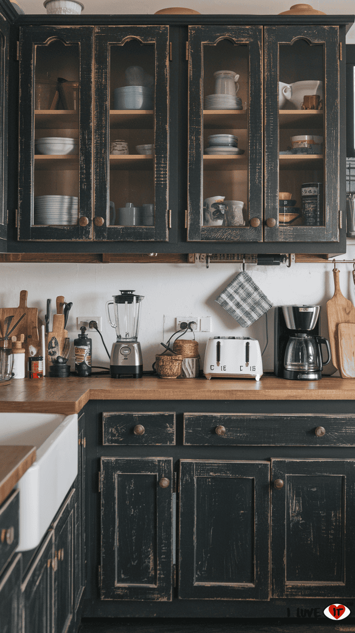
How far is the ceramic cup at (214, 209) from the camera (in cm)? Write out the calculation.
Opposite edges: (214, 196), (214, 226)
Physical span ≈ 12.8 cm
Apparent span = 226 − 196 = 30 px
Focal length ≈ 490 px
Distance = focal length × physical span ÷ apparent span = 490 × 12.8 ÷ 30 = 209.1 cm
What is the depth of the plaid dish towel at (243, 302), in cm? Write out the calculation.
Opposite edges: (230, 282), (262, 315)
Physical span ≈ 22.8 cm
Apparent span = √((262 − 230)² + (315 − 282)²) = 46 px
Distance = focal length × physical span ÷ apparent span = 490 × 22.8 ÷ 46 = 242.9 cm
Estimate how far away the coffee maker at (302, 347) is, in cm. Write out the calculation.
Opposite edges: (302, 306), (303, 380)
Physical span ≈ 33.3 cm
Apparent span = √((303 − 302)² + (380 − 306)²) = 74 px
Distance = focal length × physical span ÷ apparent span = 490 × 33.3 ÷ 74 = 220.5 cm
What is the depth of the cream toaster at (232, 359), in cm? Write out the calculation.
Opposite edges: (204, 359), (261, 359)
Physical span ≈ 25.4 cm
Apparent span = 261 − 204 = 57 px
Distance = focal length × physical span ÷ apparent span = 490 × 25.4 ÷ 57 = 218.4 cm
